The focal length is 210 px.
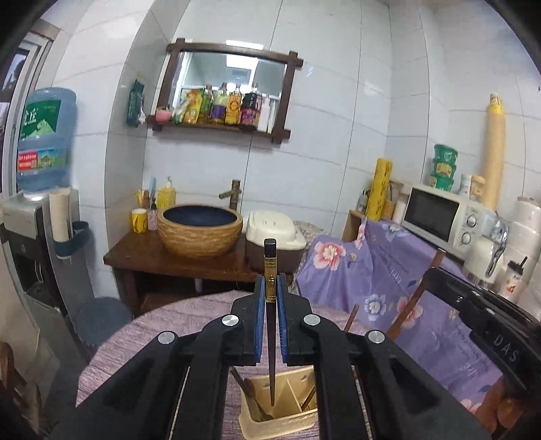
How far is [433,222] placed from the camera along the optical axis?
0.740m

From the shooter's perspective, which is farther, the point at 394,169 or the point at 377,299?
the point at 394,169

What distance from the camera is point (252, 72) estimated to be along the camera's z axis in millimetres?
917

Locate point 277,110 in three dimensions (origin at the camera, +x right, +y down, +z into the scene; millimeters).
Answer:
(36, -623, 989)

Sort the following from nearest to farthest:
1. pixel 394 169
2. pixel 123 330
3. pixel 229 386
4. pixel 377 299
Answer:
pixel 229 386 → pixel 123 330 → pixel 377 299 → pixel 394 169

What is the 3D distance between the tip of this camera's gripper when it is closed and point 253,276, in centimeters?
65.2

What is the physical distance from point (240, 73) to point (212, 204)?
76.4 cm

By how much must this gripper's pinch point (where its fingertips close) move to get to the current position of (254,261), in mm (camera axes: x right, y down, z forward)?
(-60, 93, 638)

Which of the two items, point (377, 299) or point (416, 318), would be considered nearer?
point (416, 318)

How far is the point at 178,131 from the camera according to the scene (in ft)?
3.097

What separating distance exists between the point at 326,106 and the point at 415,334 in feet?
4.069

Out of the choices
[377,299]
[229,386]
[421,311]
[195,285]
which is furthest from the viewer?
[195,285]

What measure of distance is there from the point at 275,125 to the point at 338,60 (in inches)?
25.50

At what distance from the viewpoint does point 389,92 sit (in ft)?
3.470

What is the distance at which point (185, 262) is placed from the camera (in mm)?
744

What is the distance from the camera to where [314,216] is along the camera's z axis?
126.0cm

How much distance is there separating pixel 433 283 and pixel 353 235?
3.942 ft

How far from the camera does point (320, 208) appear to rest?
125.1 centimetres

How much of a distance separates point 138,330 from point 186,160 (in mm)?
878

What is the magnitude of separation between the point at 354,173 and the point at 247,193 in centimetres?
68.3

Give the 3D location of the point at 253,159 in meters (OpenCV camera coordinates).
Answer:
(-0.095, -0.365, 1.078)

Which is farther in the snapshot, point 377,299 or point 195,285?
point 195,285

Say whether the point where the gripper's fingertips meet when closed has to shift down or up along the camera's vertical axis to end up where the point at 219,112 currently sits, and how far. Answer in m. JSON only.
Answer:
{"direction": "up", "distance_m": 0.593}

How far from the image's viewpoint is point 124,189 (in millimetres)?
784

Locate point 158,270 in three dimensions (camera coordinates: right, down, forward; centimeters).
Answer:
(-42.1, 16.1, 68.6)

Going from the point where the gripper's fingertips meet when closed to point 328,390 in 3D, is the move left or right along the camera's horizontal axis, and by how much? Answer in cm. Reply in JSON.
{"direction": "right", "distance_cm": 1.7}

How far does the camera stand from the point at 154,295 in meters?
0.864
